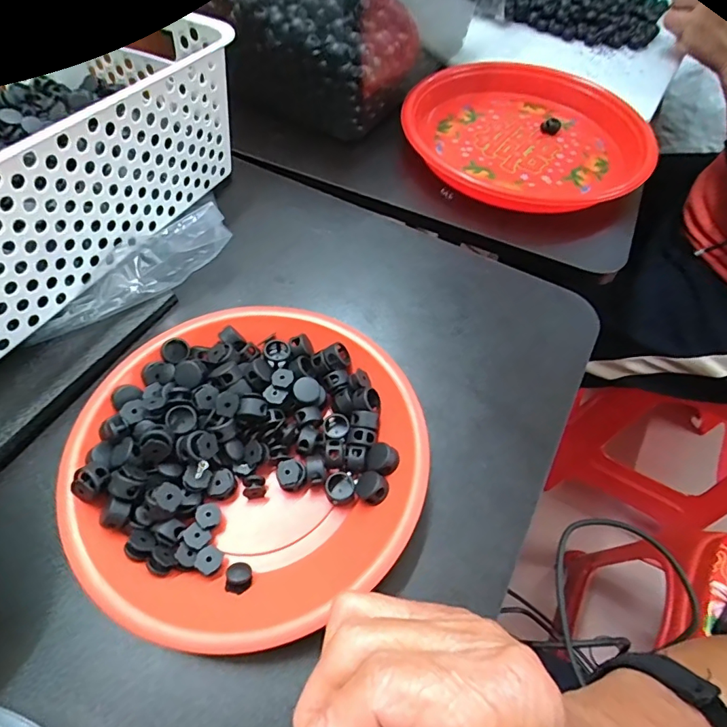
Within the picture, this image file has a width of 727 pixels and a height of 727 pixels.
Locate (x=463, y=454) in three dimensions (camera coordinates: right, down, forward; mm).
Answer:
(62, 57, 292)

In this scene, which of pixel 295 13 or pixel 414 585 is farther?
pixel 295 13

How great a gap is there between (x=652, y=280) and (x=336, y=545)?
57.4 cm

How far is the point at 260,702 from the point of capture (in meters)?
0.223

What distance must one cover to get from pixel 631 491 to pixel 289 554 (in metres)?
0.866

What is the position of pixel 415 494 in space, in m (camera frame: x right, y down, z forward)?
(0.028, 0.071, 0.253)

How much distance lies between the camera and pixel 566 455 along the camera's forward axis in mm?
928

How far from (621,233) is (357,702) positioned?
403mm

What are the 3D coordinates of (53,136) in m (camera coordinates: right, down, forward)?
(-0.172, -0.126, 0.259)

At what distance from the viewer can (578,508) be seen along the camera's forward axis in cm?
100.1

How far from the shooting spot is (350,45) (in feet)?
1.330

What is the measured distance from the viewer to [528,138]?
470 mm

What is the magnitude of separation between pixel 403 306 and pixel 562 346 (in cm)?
12.2

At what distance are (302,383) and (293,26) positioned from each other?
31.8 centimetres

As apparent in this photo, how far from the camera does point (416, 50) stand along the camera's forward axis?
463 mm

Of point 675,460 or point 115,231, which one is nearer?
point 115,231

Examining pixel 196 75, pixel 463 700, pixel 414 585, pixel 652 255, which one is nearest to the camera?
pixel 463 700

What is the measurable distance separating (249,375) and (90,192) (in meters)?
0.158

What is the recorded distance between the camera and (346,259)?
1.276ft

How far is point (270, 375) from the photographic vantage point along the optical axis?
287mm

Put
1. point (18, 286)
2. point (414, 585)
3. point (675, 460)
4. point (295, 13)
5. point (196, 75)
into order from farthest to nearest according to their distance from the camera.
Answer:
point (675, 460) → point (295, 13) → point (196, 75) → point (18, 286) → point (414, 585)

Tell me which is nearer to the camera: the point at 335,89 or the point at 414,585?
the point at 414,585

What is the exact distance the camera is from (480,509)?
0.895 ft
